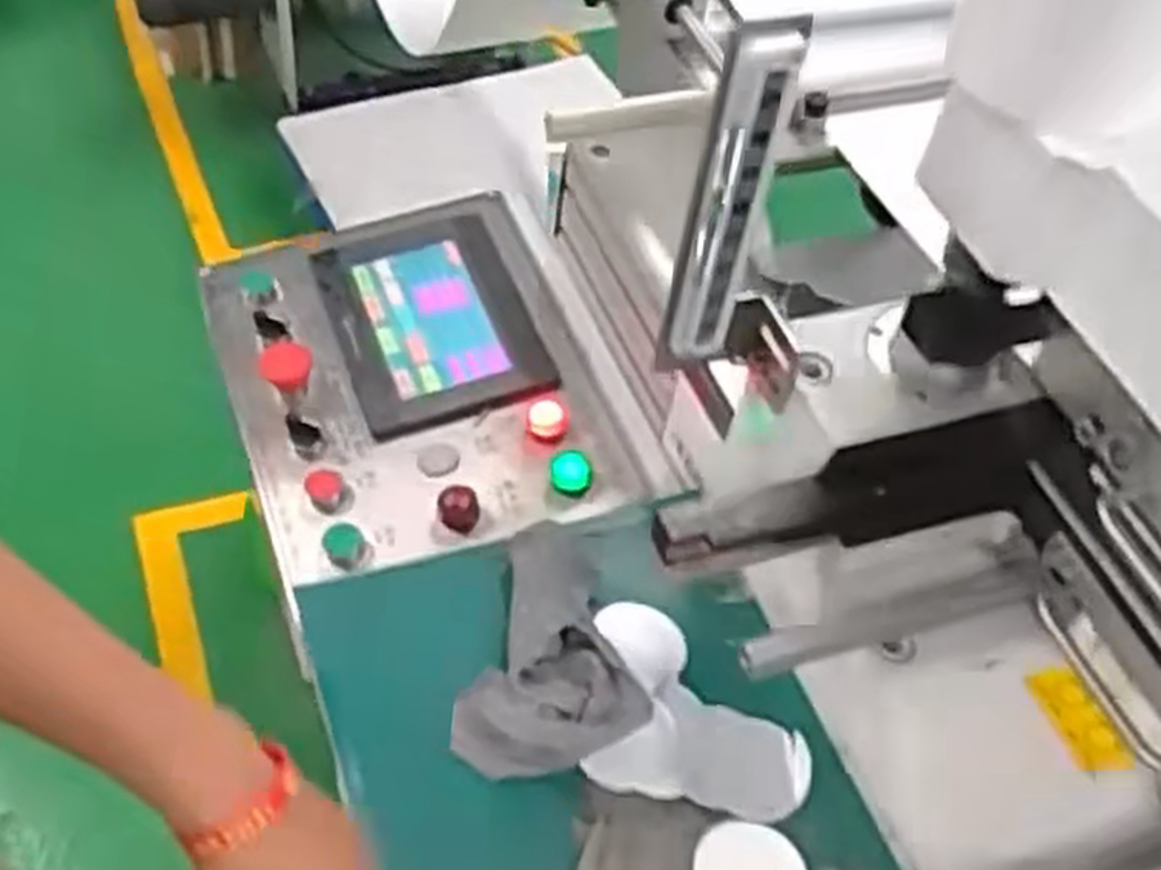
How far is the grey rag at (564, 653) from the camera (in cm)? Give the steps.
Endpoints: (547, 523), (547, 775)
True size ≈ 15.2 cm
Apparent size = 775 − 523 = 252 px
Focal length ≈ 1210 px
Distance from the camera = focal length × true size / apparent size = 1210 × 15.2 / 252 = 73.0 cm
